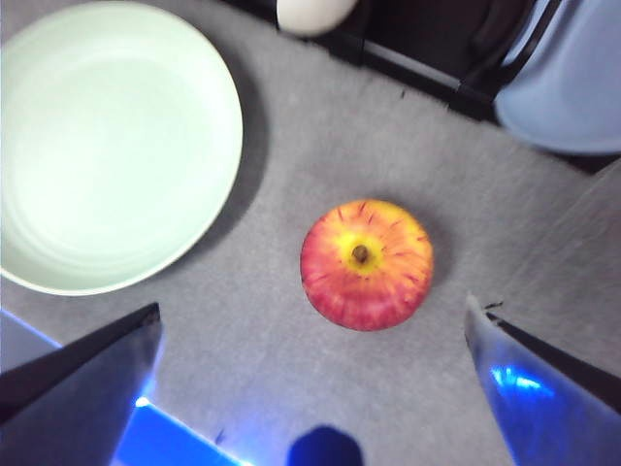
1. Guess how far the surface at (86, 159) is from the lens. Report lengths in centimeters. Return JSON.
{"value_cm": 31.0}
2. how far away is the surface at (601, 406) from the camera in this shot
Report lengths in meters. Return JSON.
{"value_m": 0.081}
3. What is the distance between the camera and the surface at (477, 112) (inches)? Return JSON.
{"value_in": 11.1}
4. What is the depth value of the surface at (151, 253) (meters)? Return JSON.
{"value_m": 0.286}
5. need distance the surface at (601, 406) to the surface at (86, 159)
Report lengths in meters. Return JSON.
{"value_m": 0.325}
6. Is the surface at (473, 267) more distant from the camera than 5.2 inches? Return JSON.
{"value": true}
